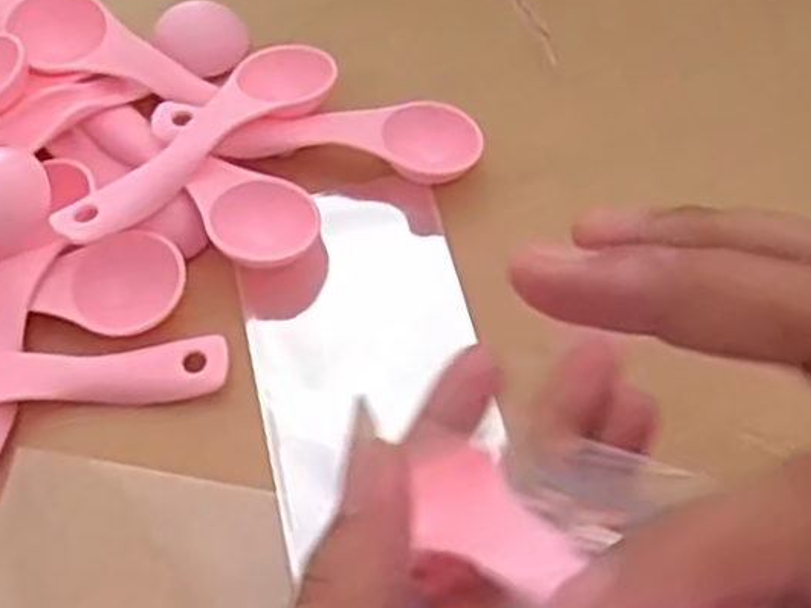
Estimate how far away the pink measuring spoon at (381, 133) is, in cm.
36.9
